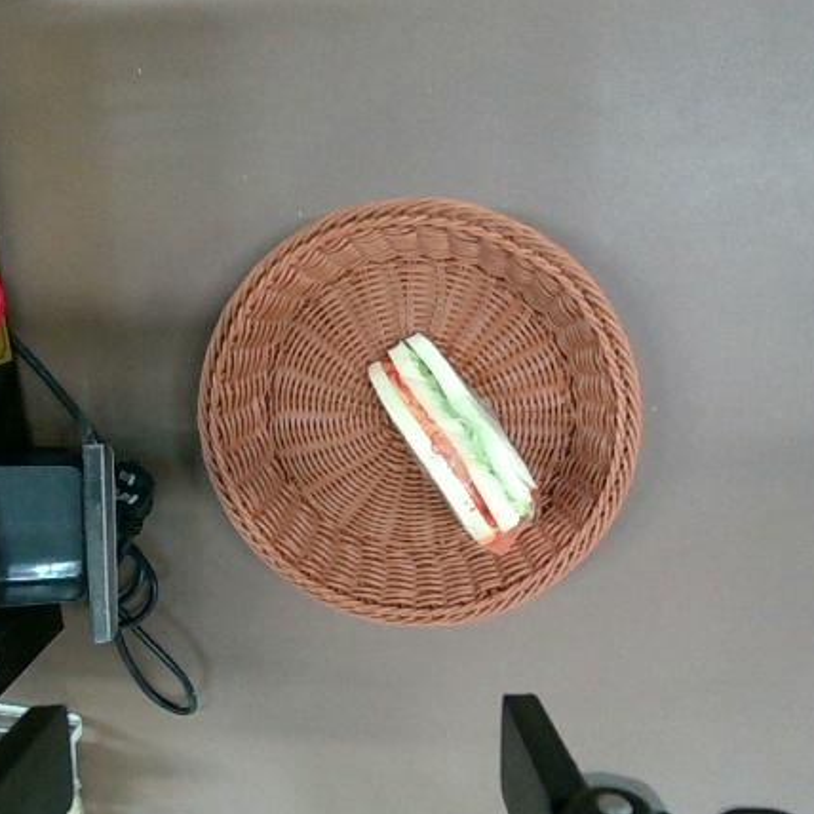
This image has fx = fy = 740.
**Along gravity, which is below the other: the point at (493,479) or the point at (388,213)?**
Of the point at (493,479) and the point at (388,213), the point at (388,213) is lower.

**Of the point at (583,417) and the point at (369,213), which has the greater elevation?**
Of the point at (583,417) and the point at (369,213), the point at (369,213) is higher.

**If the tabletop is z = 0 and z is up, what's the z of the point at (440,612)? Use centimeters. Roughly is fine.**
Measured up from the tabletop, the point at (440,612) is at 6 centimeters.

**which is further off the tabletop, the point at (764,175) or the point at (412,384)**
Of the point at (764,175) and the point at (412,384), the point at (412,384) is higher.

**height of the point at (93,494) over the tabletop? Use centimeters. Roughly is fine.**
Measured up from the tabletop, the point at (93,494) is at 8 centimeters.

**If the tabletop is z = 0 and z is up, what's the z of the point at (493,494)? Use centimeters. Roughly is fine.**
Measured up from the tabletop, the point at (493,494) is at 12 centimeters.

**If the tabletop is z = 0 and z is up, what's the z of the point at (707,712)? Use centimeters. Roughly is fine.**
Relative to the tabletop, the height of the point at (707,712) is 0 centimeters.

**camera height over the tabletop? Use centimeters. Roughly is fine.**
The camera is 52 centimeters above the tabletop.

